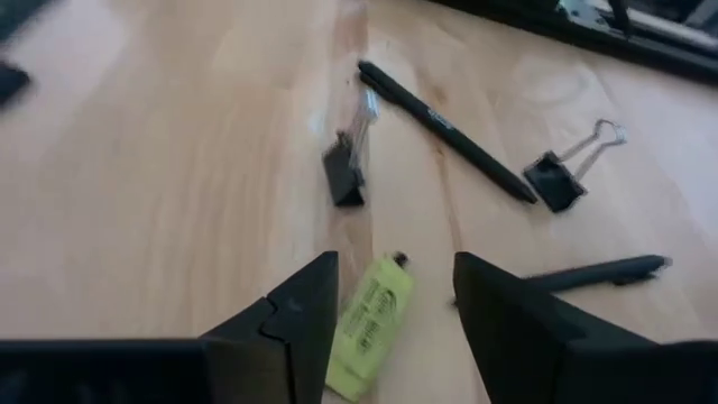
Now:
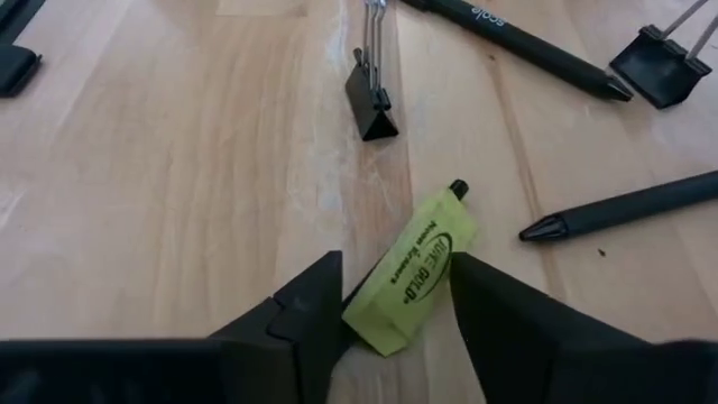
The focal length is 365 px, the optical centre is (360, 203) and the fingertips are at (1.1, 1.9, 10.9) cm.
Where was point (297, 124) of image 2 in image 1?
[280, 182]
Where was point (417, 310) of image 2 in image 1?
[372, 358]
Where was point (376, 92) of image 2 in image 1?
[352, 170]
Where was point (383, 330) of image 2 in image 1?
[343, 375]
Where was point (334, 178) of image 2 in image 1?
[309, 235]
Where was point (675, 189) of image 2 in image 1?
[560, 276]
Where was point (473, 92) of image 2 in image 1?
[425, 178]
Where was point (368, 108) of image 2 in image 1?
[344, 181]
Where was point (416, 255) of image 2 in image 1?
[366, 311]
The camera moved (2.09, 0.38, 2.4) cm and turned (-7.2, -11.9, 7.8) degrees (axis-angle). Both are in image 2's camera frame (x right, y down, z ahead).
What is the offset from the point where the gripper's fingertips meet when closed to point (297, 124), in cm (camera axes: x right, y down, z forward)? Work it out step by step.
In image 1: (280, 182)
Lens distortion: small
Corrected for the turn = (280, 182) rotated by (7.2, 11.9, -7.8) degrees = (351, 142)
Disparity in x = 351 - 297 = 54 px
Pixels from centre = 351 - 360 = -9 px
Depth = (focal length * move right - pixels from centre * move ahead) / disparity = (365 * 2.09 - (-9) * 2.4) / 54 = (762.85 - (-21.6)) / 54 = 784.45 / 54 = 14.5 cm
Right of the camera = (x - centre x) * depth / focal length = (297 - 360) * 14.5 / 365 = -2.5 cm
Down from the camera = (y - centre y) * depth / focal length = (124 - 203) * 14.5 / 365 = -3.1 cm
Offset = (right, down, depth) - fingertips = (-2.5, -3.1, 14.5) - (1.1, 1.9, 10.9) = (-3.6, -5.0, 3.6) cm
Would closing now pinch that exact spot? no
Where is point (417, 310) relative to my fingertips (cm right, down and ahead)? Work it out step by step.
In image 1: (372, 358)
Lens distortion: small
Corrected for the turn = (372, 358) rotated by (7.2, 11.9, -7.8) degrees = (465, 302)
Disparity in x = 465 - 417 = 48 px
Pixels from centre = 465 - 360 = 105 px
Depth = (focal length * move right - pixels from centre * move ahead) / disparity = (365 * 2.09 - 105 * 2.4) / 48 = (762.85 - 252) / 48 = 510.85 / 48 = 10.6 cm
Right of the camera = (x - centre x) * depth / focal length = (417 - 360) * 10.6 / 365 = 1.7 cm
Down from the camera = (y - centre y) * depth / focal length = (310 - 203) * 10.6 / 365 = 3.1 cm
Offset = (right, down, depth) - fingertips = (1.7, 3.1, 10.6) - (1.1, 1.9, 10.9) = (0.6, 1.2, -0.3) cm
Would closing now pinch that exact spot? maybe
